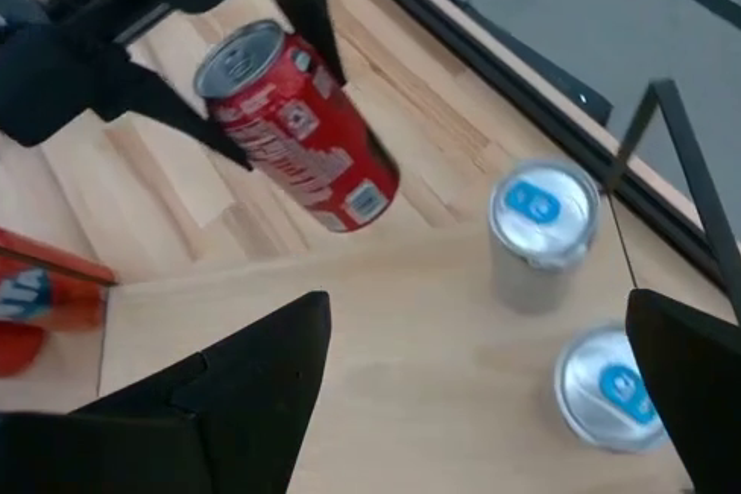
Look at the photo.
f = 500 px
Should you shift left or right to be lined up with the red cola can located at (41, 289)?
left

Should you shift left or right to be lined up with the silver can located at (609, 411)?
right

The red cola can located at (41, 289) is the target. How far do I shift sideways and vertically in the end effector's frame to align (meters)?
It's 0.310 m to the left and 0.121 m down in the gripper's frame.

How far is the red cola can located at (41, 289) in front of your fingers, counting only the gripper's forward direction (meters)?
Looks like 0.232 m.

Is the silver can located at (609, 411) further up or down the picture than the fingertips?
In the picture, the silver can located at (609, 411) appears further down.

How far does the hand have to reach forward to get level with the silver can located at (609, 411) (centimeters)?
Estimated 6.1 cm.

